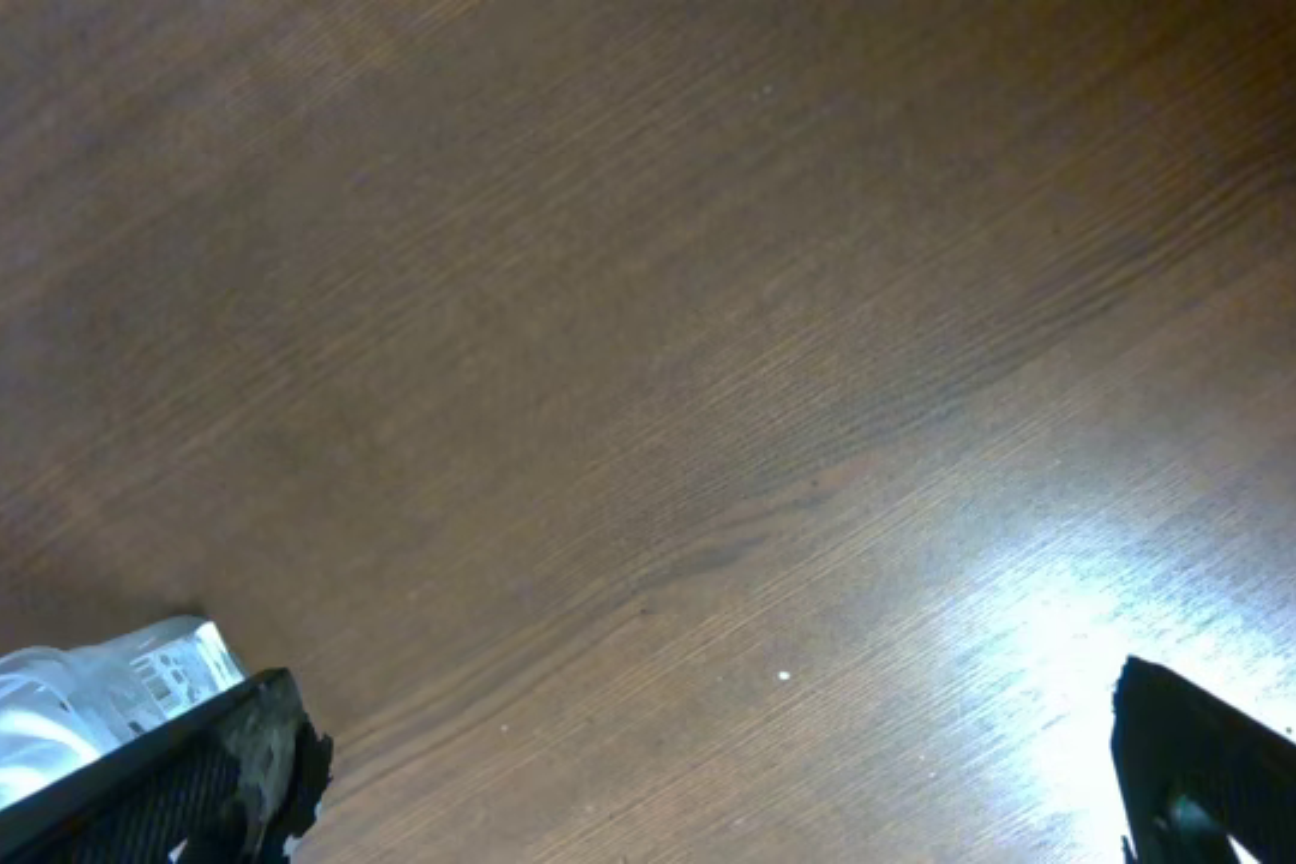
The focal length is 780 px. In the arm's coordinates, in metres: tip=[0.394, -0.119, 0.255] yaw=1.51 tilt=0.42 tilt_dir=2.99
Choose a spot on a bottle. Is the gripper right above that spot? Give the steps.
Bottle: pixel (54, 706)
Where the gripper would land: (660, 498)
Offset right in the picture ≈ -0.199 m
Offset up in the picture ≈ -0.059 m
Picture right, in the arm's axes = (cos(yaw), sin(yaw)) = (cos(1.51), sin(1.51)) = (0.061, 0.998)
Picture up, in the arm's axes = (-sin(yaw), cos(yaw)) = (-0.998, 0.061)
Move = offset right × picture right + offset up × picture up = -0.199 × (0.061, 0.998) + (-0.059) × (-0.998, 0.061) = (0.047, -0.202) m
Target = tip + move = (0.394, -0.119) + (0.047, -0.202) = (0.441, -0.321) m
Length of the move = √(0.047² + (-0.202)²) = 0.207 m
Lined up (within 0.02 m)? 0.207 ≥ 0.02, so no
